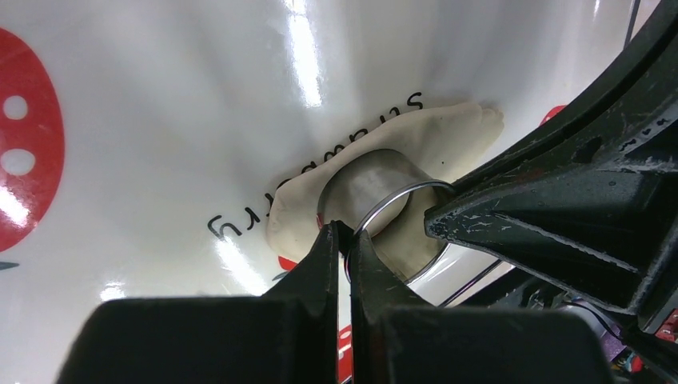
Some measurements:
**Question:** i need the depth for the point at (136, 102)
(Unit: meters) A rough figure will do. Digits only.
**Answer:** 0.10

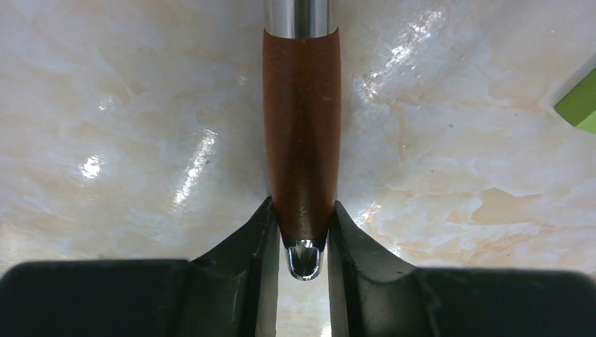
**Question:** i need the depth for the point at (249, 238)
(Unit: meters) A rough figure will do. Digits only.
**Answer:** 0.09

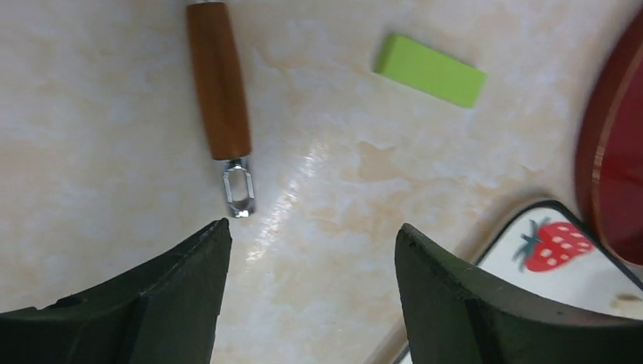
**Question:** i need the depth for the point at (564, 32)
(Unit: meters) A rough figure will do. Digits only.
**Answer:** 0.28

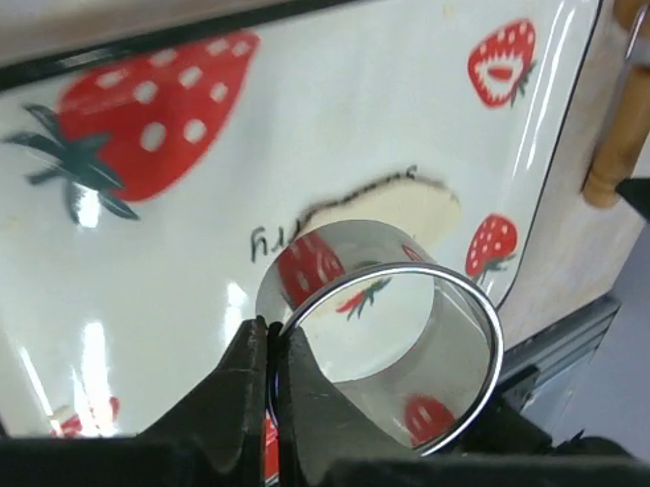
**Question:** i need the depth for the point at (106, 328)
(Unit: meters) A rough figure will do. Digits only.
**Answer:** 0.22

